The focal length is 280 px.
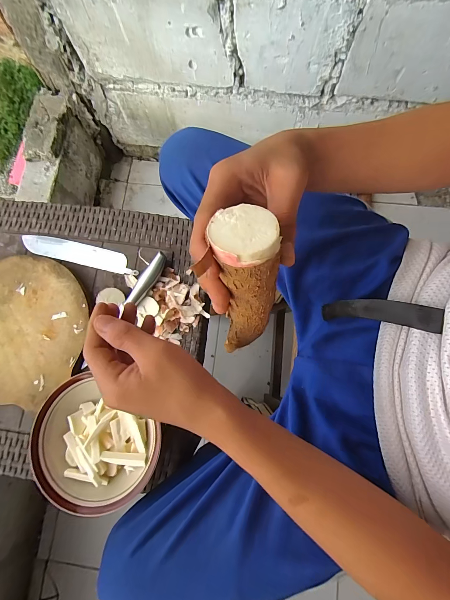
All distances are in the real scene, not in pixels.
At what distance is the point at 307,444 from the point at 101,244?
0.444 metres

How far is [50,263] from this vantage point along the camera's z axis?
0.469 m

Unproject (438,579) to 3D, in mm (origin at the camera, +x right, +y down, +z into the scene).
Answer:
(149, 195, 196)

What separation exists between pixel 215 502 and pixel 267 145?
35.7cm

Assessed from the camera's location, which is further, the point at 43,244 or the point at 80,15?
the point at 80,15

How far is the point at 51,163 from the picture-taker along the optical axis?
758mm

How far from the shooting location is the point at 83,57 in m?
0.702

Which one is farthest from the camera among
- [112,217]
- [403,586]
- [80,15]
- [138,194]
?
[138,194]

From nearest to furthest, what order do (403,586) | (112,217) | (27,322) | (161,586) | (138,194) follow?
(403,586)
(161,586)
(27,322)
(112,217)
(138,194)

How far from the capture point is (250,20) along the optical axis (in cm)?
58.9

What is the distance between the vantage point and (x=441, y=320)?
254 mm

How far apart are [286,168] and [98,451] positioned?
0.409 metres

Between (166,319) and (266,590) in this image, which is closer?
(266,590)

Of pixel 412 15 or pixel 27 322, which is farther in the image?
pixel 412 15

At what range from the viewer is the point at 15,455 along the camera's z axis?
1.390 ft

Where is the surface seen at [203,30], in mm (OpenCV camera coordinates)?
(-47, -594, 619)

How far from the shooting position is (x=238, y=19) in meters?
0.592

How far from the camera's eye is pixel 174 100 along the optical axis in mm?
794

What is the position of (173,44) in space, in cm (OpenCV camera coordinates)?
(-12.1, -59.5, 65.3)

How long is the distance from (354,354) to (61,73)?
97.8 cm

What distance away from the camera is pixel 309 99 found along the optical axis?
0.743 metres

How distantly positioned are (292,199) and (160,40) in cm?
72.3

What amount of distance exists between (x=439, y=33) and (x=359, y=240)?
606 millimetres
